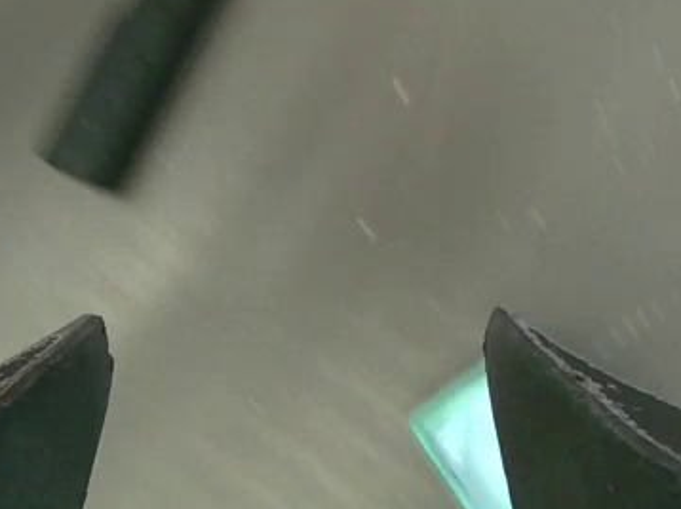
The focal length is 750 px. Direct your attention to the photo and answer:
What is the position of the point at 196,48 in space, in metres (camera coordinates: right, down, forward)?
(-0.096, -0.138, 0.490)

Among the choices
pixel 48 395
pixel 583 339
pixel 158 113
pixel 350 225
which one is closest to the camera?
pixel 48 395

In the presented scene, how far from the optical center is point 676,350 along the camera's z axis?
40.3 centimetres

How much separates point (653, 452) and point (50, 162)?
0.448 meters

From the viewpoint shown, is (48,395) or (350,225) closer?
(48,395)

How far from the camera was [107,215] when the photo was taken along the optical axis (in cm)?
48.7

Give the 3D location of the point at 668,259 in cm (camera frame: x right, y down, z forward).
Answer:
(17.9, 0.2, 41.1)

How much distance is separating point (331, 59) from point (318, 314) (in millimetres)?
161

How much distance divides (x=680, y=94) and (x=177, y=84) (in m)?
0.308

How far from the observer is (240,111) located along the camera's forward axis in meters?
0.477

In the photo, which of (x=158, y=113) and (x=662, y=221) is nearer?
(x=662, y=221)

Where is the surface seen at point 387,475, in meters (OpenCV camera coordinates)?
(0.026, 0.125, 0.426)

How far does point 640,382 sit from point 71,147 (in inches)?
14.27

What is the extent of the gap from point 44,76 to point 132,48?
0.297ft

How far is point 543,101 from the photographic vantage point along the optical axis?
437mm

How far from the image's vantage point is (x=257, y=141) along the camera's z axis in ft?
1.548

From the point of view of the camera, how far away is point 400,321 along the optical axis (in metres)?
0.436

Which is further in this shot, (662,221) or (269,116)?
(269,116)

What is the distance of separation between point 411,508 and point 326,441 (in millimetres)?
60

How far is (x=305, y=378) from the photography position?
443mm

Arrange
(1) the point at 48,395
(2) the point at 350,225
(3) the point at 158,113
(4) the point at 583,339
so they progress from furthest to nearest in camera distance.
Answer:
(3) the point at 158,113
(2) the point at 350,225
(4) the point at 583,339
(1) the point at 48,395

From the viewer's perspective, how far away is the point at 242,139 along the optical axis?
18.67 inches

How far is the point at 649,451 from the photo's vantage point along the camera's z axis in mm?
86
